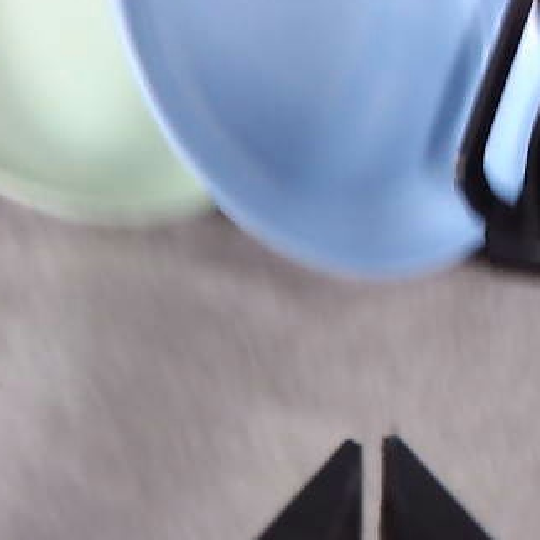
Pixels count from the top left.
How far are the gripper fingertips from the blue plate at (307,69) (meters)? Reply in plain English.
I estimate 0.199 metres.
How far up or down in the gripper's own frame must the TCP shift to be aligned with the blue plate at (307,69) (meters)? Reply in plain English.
Move the gripper 0.044 metres up.
